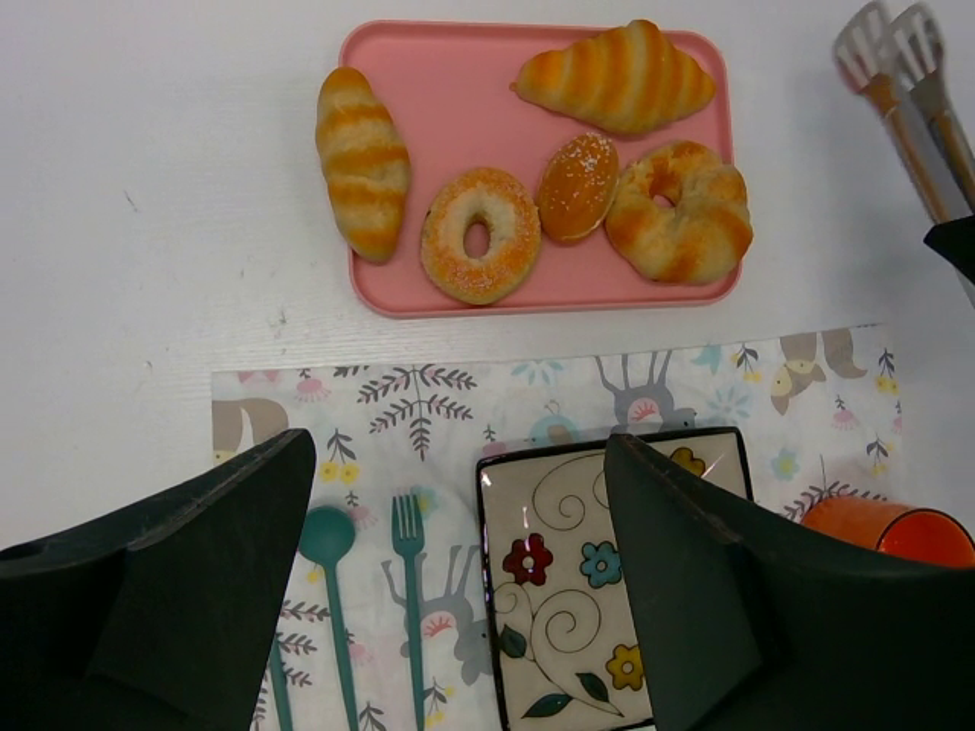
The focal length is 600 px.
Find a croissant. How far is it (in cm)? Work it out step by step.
Location: (620, 79)
Edges: (546, 109), (692, 58)
Size in pixels = √((692 − 546)² + (109 − 58)²) = 155 px
Physical size ≈ 11.6 cm
Distance = focal length × physical size / size in pixels = 600 × 11.6 / 155 = 44.9 cm
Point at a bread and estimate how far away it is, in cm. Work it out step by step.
Location: (576, 186)
Edges: (559, 240), (595, 133)
Size in pixels = √((595 − 559)² + (240 − 133)²) = 113 px
Physical size ≈ 8.0 cm
Distance = focal length × physical size / size in pixels = 600 × 8.0 / 113 = 42.5 cm
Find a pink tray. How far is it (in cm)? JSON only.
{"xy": [442, 76], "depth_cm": 44.9}
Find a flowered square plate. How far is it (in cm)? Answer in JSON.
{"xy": [564, 635], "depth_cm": 43.9}
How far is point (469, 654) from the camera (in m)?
0.44
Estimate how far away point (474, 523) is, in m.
0.44
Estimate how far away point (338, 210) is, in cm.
40.5
